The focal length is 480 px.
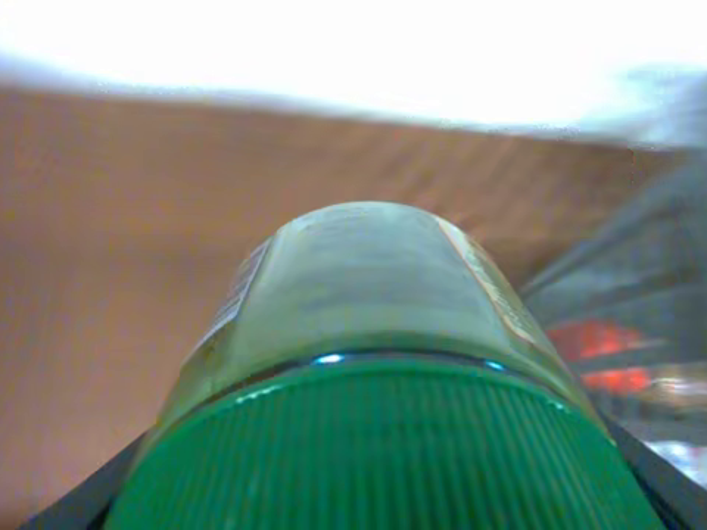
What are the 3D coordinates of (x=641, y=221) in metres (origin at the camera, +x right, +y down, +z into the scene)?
(0.181, -0.027, 0.285)

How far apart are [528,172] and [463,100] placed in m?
0.099

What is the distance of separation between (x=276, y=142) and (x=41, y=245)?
204mm

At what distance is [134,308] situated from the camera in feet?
1.281

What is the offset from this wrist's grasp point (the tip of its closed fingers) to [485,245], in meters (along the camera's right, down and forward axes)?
(0.119, -0.053, 0.354)

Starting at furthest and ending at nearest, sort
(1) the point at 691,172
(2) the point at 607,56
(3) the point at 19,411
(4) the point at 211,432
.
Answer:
1. (2) the point at 607,56
2. (3) the point at 19,411
3. (1) the point at 691,172
4. (4) the point at 211,432

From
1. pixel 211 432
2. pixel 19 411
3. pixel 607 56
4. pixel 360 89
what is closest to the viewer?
pixel 211 432

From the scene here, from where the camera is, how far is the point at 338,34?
40.5 centimetres

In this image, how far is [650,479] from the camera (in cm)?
6.7

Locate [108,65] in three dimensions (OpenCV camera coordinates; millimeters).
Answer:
(-214, -175, 437)

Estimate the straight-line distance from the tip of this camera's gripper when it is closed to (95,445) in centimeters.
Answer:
34.6

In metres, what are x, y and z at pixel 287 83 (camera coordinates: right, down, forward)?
(-0.061, -0.172, 0.458)

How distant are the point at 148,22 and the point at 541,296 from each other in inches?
15.88

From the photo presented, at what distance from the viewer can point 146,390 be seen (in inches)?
14.83

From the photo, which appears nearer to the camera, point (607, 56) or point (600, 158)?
point (607, 56)

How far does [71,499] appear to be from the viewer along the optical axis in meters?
0.064

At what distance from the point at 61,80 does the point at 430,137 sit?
330mm

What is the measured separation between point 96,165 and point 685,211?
427 mm

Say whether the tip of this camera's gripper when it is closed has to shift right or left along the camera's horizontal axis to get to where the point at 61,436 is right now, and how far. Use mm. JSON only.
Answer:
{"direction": "left", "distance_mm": 218}

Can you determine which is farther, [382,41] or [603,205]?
[603,205]

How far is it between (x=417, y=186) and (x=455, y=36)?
0.438ft

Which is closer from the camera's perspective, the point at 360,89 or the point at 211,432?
the point at 211,432

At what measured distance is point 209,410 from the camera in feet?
0.204

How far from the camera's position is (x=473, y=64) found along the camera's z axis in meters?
0.424

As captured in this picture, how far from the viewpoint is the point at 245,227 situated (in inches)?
16.52

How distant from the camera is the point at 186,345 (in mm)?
389

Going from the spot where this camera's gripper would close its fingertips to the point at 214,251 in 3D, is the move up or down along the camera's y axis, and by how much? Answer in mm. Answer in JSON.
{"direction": "up", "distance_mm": 46}
